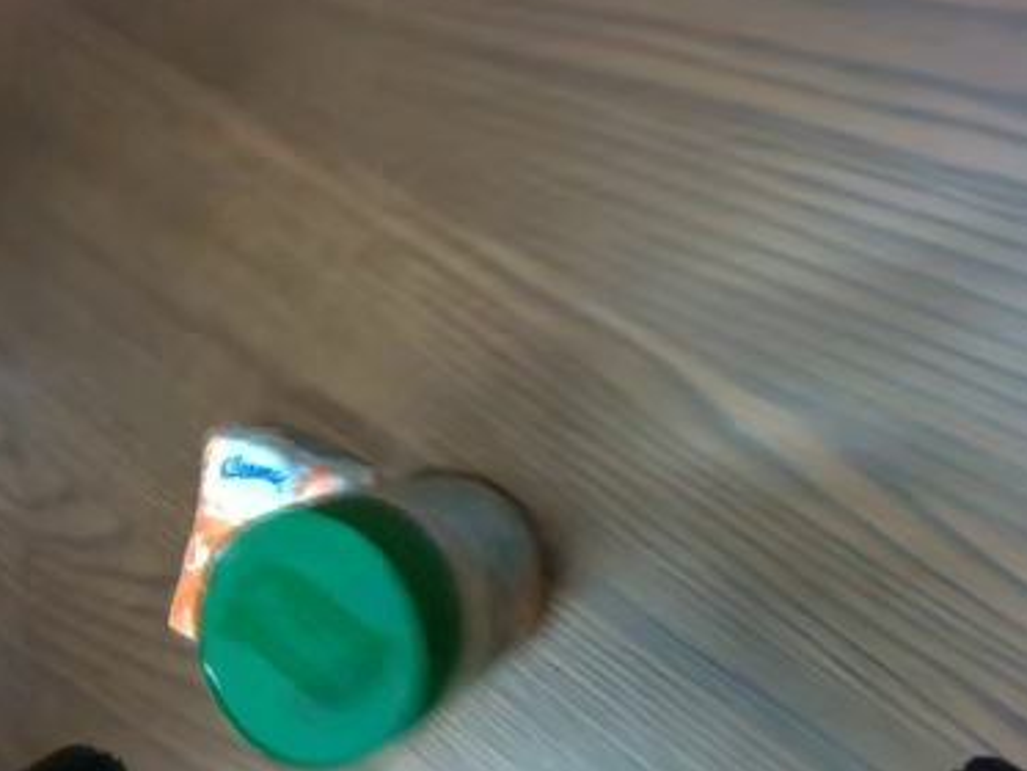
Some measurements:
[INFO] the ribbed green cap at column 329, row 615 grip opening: 2.7 inches.
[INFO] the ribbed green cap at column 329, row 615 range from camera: 8.2 inches.
